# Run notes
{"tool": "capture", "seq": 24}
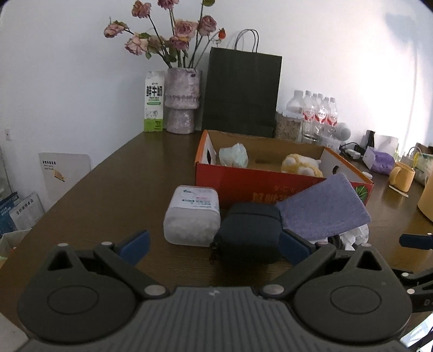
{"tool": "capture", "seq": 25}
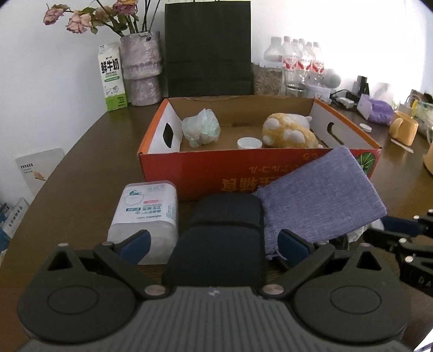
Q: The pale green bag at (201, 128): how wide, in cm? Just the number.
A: 6.3
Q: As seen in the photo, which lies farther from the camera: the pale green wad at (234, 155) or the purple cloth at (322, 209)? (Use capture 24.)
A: pale green wad
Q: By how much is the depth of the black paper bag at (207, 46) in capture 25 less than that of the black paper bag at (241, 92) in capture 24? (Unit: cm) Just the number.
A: 15.5
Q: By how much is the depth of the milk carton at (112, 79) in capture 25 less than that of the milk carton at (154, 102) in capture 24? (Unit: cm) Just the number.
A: 15.0
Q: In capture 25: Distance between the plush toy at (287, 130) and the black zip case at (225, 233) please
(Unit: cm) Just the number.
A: 22.1
